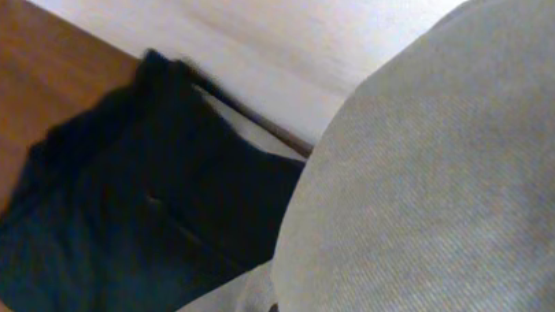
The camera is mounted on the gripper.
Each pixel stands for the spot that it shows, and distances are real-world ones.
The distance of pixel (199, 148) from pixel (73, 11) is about 22 cm.
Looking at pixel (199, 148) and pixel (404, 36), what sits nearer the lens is pixel (404, 36).
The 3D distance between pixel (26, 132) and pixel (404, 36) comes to 39 cm.
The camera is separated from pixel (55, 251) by 40 cm.
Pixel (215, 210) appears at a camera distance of 42 cm.
